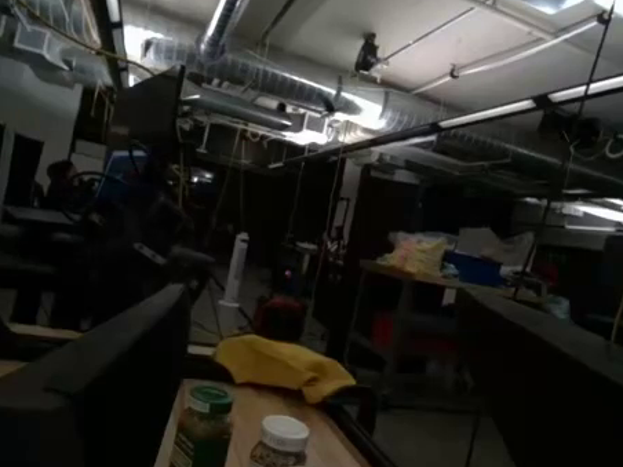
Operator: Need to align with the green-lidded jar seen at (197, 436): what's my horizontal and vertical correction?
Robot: 95 millimetres left, 281 millimetres down
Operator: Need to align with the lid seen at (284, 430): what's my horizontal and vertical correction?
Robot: 12 millimetres left, 256 millimetres down
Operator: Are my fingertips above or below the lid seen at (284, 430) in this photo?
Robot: above
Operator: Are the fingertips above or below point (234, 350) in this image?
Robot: above
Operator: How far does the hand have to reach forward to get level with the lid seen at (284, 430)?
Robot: 214 millimetres
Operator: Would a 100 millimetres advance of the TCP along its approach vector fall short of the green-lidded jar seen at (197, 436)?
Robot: yes
